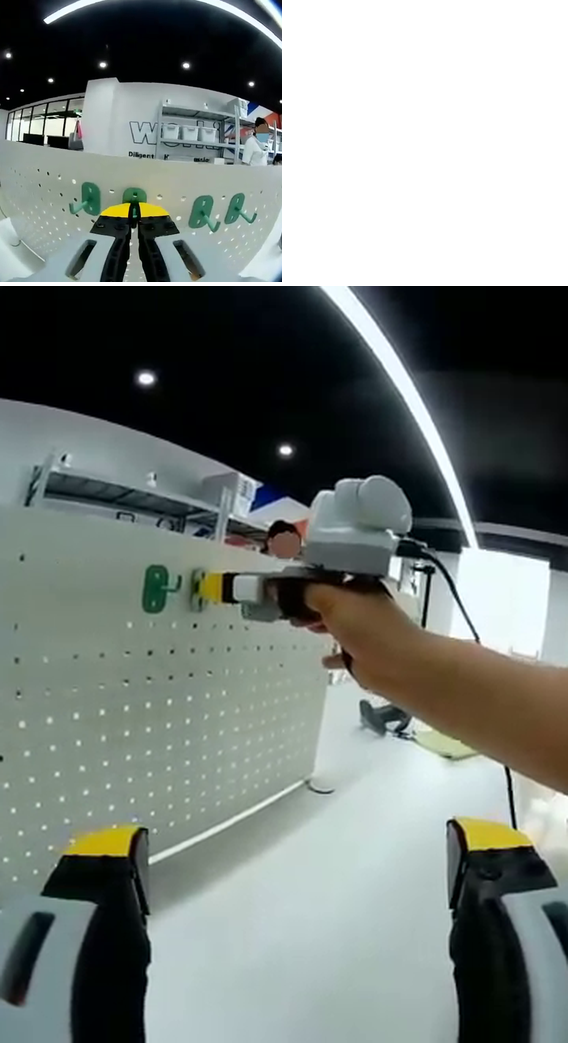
The spot at [136, 251] — depth? In metres, please. Return JSON.
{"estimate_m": 0.11}
How far is the held hook near [134, 197] from me, looking through this camera? In metres, please. Return JSON.
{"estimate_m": 0.12}
How far is the held hook near [134, 197] away from the white pegboard near [33, 188]? In metres, please. Return JSON.
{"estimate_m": 0.18}
depth of the spot at [77, 135]
In metres, please. Return JSON.
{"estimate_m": 2.35}
How far does the white pegboard near [33, 188] lie from the point of view of this shot? In metres, please. Return JSON.
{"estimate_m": 0.14}
Answer this for the image: the spot at [30, 156] closer to the camera than the spot at [155, 121]? Return JSON.
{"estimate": true}
